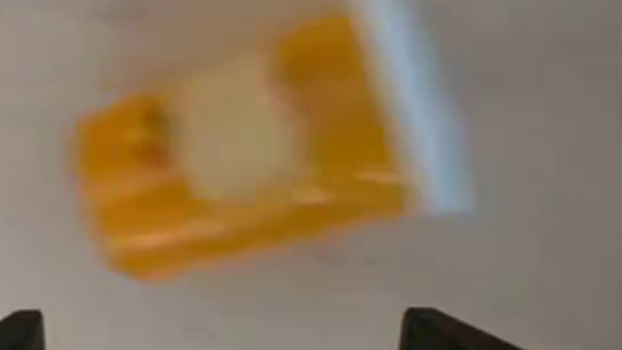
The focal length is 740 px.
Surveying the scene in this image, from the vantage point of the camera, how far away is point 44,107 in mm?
165

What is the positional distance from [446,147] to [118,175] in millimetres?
79

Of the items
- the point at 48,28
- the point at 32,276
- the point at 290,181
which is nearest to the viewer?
the point at 290,181

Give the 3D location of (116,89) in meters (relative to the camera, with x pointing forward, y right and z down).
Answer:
(0.165, -0.045, -0.020)

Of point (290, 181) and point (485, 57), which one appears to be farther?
point (485, 57)

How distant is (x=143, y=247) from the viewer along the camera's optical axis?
0.136 m

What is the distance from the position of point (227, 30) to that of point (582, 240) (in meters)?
0.097

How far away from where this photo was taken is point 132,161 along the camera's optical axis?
0.133 metres

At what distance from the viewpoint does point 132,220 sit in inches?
5.27

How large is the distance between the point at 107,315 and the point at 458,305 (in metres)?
0.089

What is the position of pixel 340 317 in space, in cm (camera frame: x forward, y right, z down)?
(19.1, 0.7, 3.7)

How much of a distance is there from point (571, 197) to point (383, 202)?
70mm

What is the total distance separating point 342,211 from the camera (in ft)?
0.433

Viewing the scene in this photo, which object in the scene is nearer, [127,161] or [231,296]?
[127,161]

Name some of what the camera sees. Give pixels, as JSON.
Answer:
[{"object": "white cap", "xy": [412, 100]}]

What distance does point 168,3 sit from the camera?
15.9 cm

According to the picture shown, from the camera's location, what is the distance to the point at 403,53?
16.8 cm

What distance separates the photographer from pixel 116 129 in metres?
0.136
